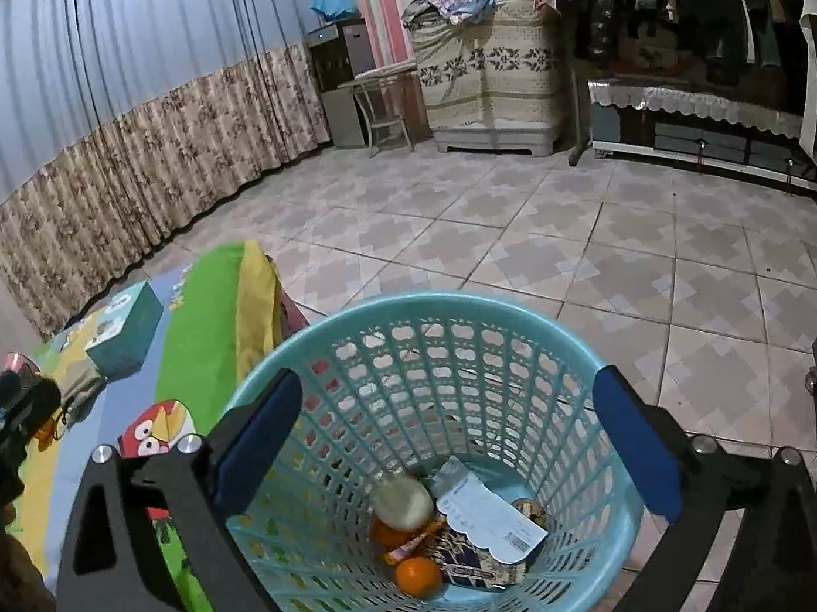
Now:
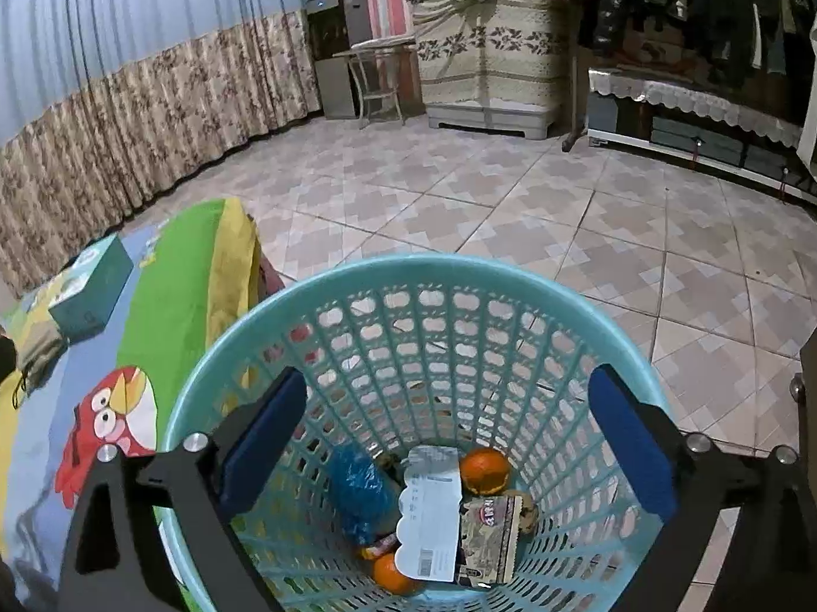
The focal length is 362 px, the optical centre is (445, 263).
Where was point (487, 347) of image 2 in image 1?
[486, 370]
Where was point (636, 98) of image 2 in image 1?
[637, 105]
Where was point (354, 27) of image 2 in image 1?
[356, 57]
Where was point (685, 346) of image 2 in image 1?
[697, 350]
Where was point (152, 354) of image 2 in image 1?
[188, 388]
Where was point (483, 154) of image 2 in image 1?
[491, 175]
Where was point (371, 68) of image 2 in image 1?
[376, 97]
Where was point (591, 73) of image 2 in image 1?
[591, 85]
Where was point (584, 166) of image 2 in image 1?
[591, 178]
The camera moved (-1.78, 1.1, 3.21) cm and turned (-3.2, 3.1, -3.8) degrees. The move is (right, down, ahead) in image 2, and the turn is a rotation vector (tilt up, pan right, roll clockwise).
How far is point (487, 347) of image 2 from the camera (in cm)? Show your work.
In image 1: (486, 370)
Lens distortion: small
With the camera's turn undone = (486, 370) rotated by (3.2, -3.1, 3.8) degrees = (459, 350)
Shift in x = 459 - 487 = -28 px
Pixels from centre = 459 - 445 = 14 px
Depth = (focal length × move right - pixels from centre × move ahead) / shift = (362 × (-1.78) - 14 × 3.21) / (-28) = (-644.36 - 44.94) / (-28) = -689.3 / (-28) = 24.6 cm
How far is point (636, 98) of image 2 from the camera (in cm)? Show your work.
In image 1: (637, 105)
Lens distortion: too large to triangulate
Estimated depth ≈ 140.7 cm
